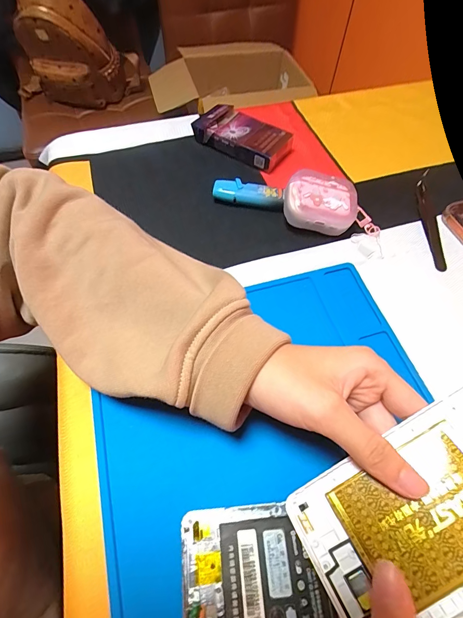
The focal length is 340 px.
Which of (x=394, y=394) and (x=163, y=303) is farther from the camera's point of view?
(x=163, y=303)

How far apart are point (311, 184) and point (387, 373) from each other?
18.8 centimetres

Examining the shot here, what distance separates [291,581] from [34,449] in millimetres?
442

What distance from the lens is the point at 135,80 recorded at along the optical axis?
3.333 ft

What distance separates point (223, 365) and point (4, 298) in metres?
0.19

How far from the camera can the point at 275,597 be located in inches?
6.98

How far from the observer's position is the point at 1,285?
25.1 cm

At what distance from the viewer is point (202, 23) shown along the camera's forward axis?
3.118 feet

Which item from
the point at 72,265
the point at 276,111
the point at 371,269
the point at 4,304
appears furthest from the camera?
the point at 276,111

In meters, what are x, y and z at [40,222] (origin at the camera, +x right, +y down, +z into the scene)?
(-0.132, -0.060, 0.233)

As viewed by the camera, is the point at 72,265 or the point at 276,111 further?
the point at 276,111

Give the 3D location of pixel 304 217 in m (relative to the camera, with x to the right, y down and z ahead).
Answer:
(0.064, -0.082, 0.298)

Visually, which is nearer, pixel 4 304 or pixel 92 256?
pixel 92 256

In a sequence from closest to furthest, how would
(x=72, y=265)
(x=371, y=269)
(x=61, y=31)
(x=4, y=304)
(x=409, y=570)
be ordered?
(x=409, y=570)
(x=72, y=265)
(x=4, y=304)
(x=371, y=269)
(x=61, y=31)

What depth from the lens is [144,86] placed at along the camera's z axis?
3.376ft

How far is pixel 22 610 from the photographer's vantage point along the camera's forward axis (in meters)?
0.27

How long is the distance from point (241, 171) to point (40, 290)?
242mm

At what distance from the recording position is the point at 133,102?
3.453 ft

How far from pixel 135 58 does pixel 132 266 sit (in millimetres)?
982

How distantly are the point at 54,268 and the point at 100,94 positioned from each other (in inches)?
39.17

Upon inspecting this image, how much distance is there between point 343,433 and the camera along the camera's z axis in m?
0.16

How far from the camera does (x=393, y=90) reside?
1.410 ft

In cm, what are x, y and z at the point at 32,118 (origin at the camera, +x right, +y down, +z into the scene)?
(-58.5, -55.9, 98.5)
